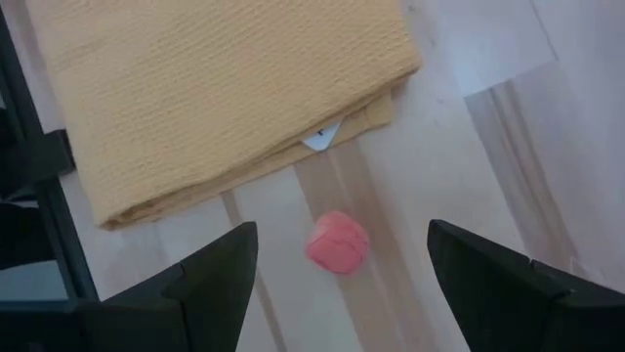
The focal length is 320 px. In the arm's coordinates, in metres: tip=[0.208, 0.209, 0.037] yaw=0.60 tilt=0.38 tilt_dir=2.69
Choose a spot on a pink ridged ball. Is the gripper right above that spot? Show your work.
Pink ridged ball: pixel (337, 245)
Where the gripper would land: (355, 212)
Gap right in the image ≈ -0.006 m
Gap up in the image ≈ -0.013 m
Image right, in the arm's axes = (cos(yaw), sin(yaw)) = (cos(0.60), sin(0.60)) = (0.825, 0.565)
Image up, in the arm's axes = (-sin(yaw), cos(yaw)) = (-0.565, 0.825)
Move = gap right × image right + gap up × image up = -0.006 × (0.825, 0.565) + (-0.013) × (-0.565, 0.825) = (0.002, -0.014) m
Target = tip + move = (0.208, 0.209) + (0.002, -0.014) = (0.210, 0.195) m
Distance to move = √(0.002² + (-0.014)²) = 0.014 m
Lined up (within 0.02 m)? 0.014 < 0.02, so yes
